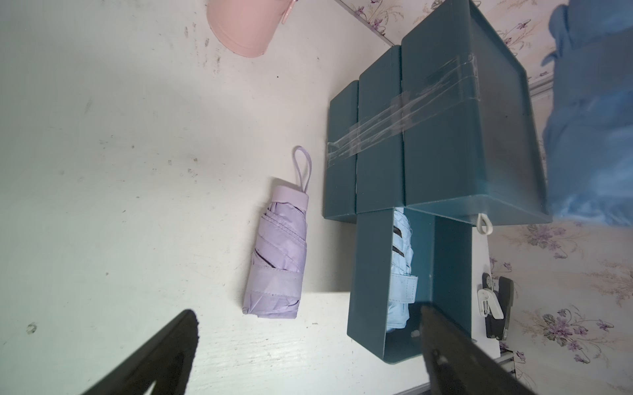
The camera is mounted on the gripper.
Input: What lateral offset do the fingertips have to make up to be aligned with the purple umbrella near (277, 250)? Give it in inches.
Output: From here, 1.7 inches to the left.
Input: By how much should the gripper move forward to bring its tips level with the purple umbrella near (277, 250)? Give it in inches.
Output: 6.2 inches or so.
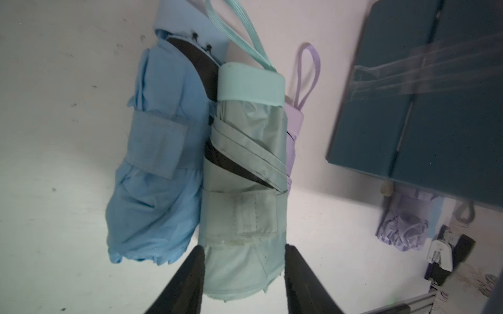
Input: What lateral offset do the fingertips have to make up to be aligned with the lilac umbrella near (293, 130)? Give it in inches.
Output: From here, 1.8 inches to the right.
Input: By how much should the gripper move forward to bring its tips level with the blue umbrella near (160, 163)? Give it in inches.
Output: 1.1 inches or so.
